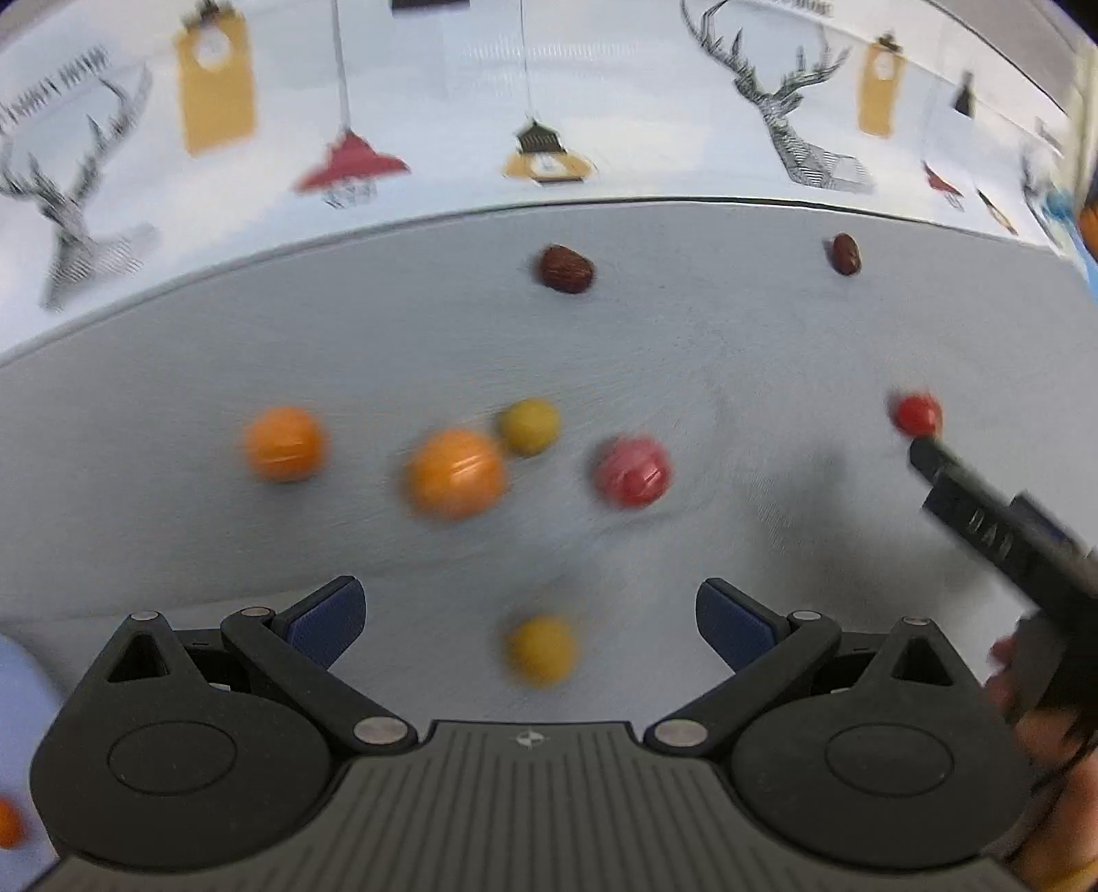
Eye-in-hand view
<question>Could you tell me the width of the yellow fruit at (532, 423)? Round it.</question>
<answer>about 3 cm</answer>
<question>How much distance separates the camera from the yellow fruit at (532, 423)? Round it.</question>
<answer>about 22 cm</answer>
